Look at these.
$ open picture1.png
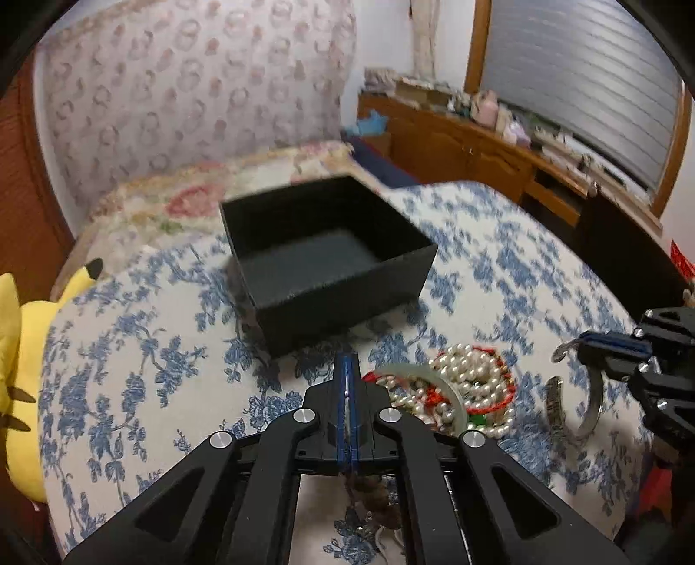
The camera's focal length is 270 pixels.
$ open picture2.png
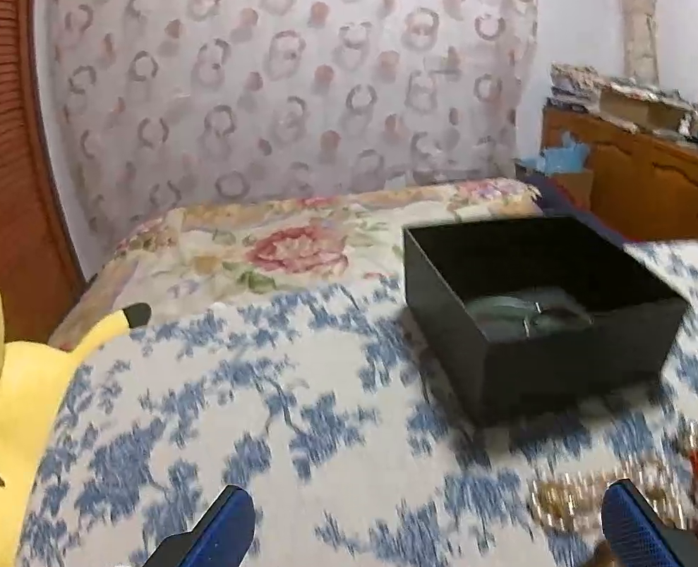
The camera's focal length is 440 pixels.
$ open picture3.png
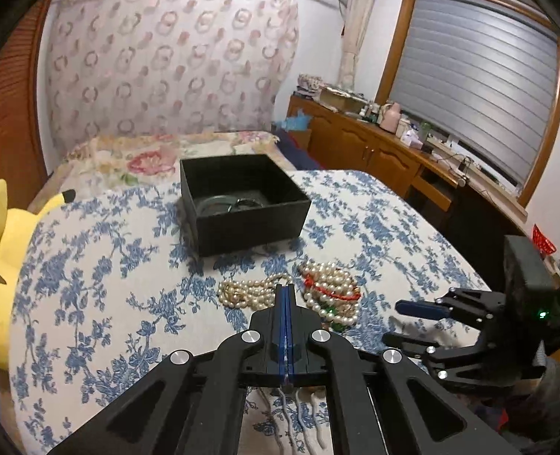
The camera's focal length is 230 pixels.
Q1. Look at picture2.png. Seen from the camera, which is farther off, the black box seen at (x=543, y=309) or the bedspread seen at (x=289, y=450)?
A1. The black box.

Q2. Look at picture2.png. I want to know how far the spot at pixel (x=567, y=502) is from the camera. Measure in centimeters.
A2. 15.1 cm.

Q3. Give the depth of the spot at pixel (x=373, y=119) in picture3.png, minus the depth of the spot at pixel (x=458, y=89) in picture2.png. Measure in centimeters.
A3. -28.3 cm.

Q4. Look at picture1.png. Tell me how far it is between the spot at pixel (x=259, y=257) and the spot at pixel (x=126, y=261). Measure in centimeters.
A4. 66.7 cm.

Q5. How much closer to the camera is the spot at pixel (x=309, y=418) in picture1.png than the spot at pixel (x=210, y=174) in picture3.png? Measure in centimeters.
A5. 22.4 cm.

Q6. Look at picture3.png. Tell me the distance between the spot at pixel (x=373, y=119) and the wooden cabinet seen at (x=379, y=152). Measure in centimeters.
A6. 50.4 cm.

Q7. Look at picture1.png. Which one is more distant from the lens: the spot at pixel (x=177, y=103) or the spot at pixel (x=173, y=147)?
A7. The spot at pixel (x=173, y=147).

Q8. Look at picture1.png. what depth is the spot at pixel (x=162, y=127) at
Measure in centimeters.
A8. 120.6 cm.

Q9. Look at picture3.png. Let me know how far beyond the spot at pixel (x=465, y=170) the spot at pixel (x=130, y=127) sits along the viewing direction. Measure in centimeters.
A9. 37.6 cm.

